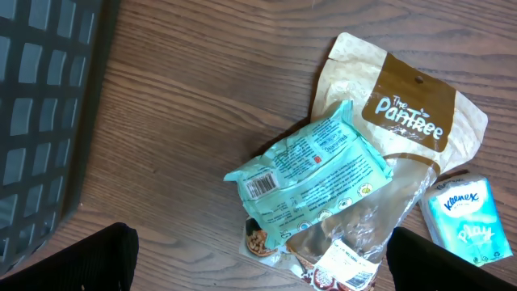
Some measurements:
If the brown PanTree pouch seen at <422, 124> slid into the teal packet seen at <321, 168>, which way would the teal packet seen at <321, 168> get knocked from the camera's view, right or left?
A. left B. right
A.
If the brown PanTree pouch seen at <422, 124> slid into the teal packet seen at <321, 168>, which way would the teal packet seen at <321, 168> get knocked from the camera's view, left or right?
A. right B. left
B.
To hide the part of the dark lattice basket seen at <56, 31>, which half of the photo should you cover, the right or left?
A. left B. right
A.
Starting a slow downward pan at the top of the picture, which would a viewer see before the other: the brown PanTree pouch seen at <422, 124> or the small Kleenex pack seen at <456, 202>?
A. the small Kleenex pack B. the brown PanTree pouch
B.
